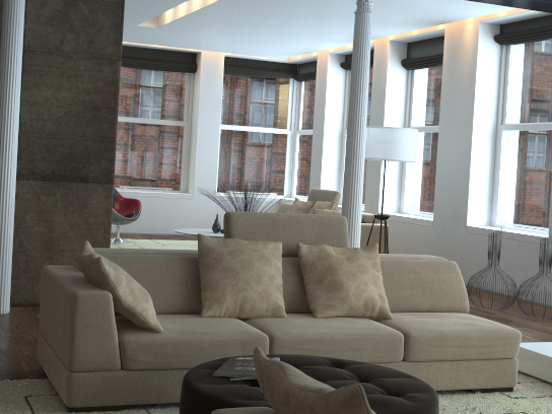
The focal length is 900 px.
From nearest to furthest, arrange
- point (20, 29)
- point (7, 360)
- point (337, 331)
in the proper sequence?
point (337, 331)
point (7, 360)
point (20, 29)

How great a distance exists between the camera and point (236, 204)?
1496 centimetres

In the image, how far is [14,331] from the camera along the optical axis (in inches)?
241

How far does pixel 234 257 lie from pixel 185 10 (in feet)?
21.8

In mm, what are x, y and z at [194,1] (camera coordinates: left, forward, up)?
(975, 10655, 2454)

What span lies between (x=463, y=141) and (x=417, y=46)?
2.08 meters

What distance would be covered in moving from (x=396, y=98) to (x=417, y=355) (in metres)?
7.64

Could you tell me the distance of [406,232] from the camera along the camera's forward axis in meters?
11.5

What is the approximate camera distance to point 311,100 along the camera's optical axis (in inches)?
596

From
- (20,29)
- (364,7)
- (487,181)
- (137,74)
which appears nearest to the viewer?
(20,29)

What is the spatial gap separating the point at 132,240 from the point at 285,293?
8.03m

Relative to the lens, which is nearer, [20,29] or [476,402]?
[476,402]

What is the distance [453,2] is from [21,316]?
528cm

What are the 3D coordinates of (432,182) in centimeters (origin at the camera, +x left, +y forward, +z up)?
(-201, 1156, 32)

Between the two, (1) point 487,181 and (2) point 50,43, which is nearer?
(2) point 50,43

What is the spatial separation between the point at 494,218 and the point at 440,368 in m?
5.64

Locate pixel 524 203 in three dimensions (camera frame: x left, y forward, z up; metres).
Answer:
(-2.71, 9.87, 0.04)

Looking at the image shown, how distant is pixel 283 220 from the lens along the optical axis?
5358 mm

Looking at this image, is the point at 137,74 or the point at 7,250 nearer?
the point at 7,250

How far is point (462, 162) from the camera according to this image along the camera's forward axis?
1039 cm

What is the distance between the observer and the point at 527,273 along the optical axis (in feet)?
30.4

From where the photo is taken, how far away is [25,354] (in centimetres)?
545

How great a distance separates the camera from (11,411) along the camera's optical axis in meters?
4.16
